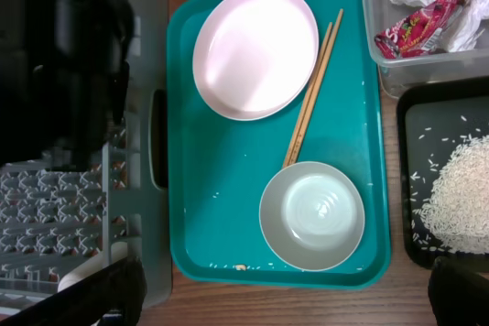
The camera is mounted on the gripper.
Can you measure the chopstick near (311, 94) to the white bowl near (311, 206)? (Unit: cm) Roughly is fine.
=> 14
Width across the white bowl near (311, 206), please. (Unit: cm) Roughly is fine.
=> 12
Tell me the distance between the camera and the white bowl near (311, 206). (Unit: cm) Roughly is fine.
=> 37
